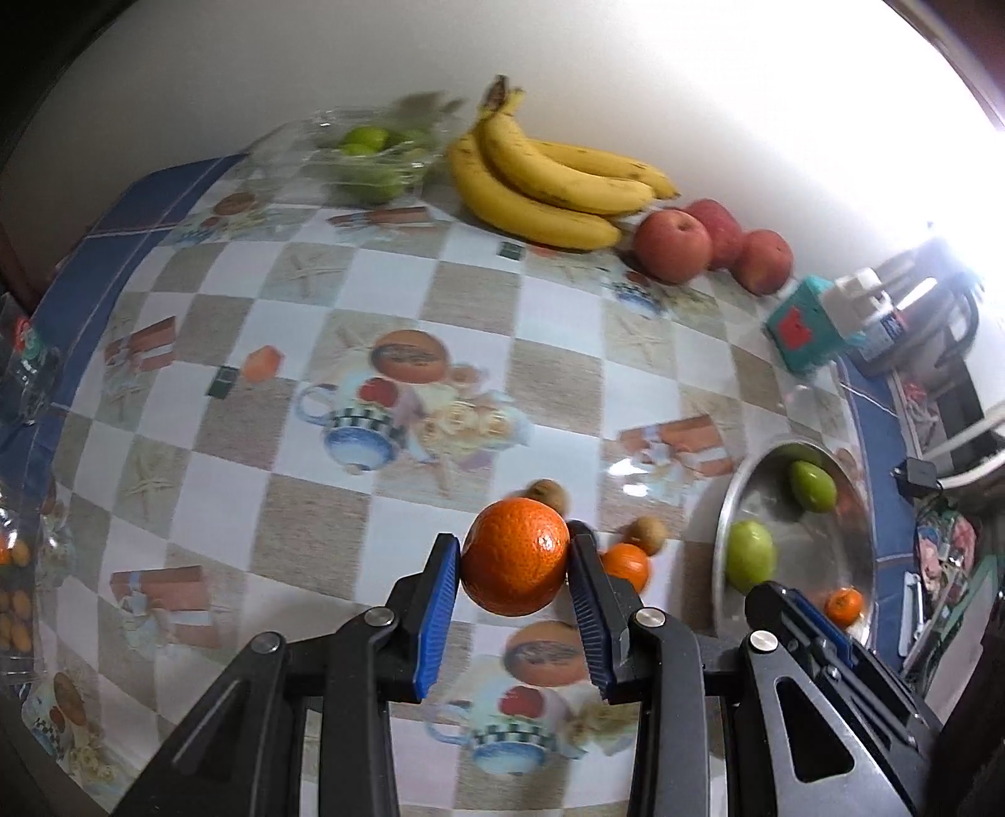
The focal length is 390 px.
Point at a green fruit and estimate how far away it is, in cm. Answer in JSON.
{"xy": [814, 489], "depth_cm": 24.0}
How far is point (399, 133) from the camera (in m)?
0.292
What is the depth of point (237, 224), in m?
0.255
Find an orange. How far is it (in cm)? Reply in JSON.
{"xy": [514, 551], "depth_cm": 10.6}
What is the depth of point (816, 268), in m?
0.380
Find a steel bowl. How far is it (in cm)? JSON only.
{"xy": [825, 551], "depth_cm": 25.5}
